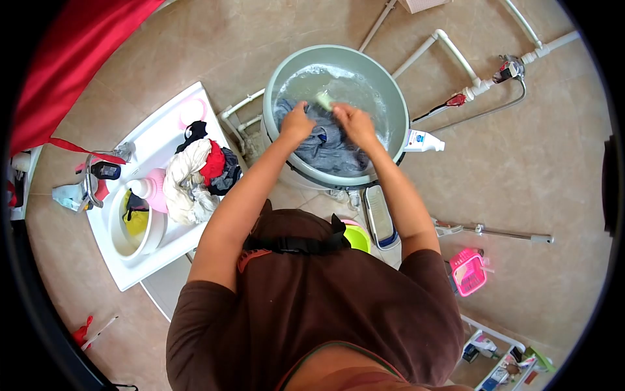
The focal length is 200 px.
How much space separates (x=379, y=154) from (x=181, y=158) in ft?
1.72

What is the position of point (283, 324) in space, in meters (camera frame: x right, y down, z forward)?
(-0.035, 0.166, 0.194)

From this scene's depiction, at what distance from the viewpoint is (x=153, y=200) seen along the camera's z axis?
49.4 centimetres

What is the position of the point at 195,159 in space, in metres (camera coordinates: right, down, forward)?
(-0.346, -0.075, 0.513)

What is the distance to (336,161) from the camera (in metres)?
0.54

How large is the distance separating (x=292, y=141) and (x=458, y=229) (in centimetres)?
105.2

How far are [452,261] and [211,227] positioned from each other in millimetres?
1203

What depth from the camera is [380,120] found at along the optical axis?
0.59 meters

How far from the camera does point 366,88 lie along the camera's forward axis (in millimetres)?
586

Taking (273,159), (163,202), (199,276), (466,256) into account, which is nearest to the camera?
(199,276)

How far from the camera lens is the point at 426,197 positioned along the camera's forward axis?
3.802 feet

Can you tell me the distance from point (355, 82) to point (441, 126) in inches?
20.31

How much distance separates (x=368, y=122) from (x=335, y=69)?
0.929ft

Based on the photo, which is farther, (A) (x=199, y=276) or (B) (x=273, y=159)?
(B) (x=273, y=159)

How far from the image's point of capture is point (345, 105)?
0.44 m

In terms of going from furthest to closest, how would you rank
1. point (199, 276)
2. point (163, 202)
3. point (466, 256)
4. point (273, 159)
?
point (466, 256) > point (163, 202) > point (273, 159) > point (199, 276)

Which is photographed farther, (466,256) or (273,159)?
(466,256)

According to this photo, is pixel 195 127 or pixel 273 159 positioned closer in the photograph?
pixel 273 159

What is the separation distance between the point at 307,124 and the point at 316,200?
3.467 ft

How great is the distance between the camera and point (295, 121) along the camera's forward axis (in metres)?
0.41

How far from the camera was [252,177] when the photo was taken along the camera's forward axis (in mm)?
348

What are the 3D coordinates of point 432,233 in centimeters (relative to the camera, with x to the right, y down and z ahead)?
(24.5, 10.0, 35.0)

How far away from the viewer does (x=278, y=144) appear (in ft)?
1.25
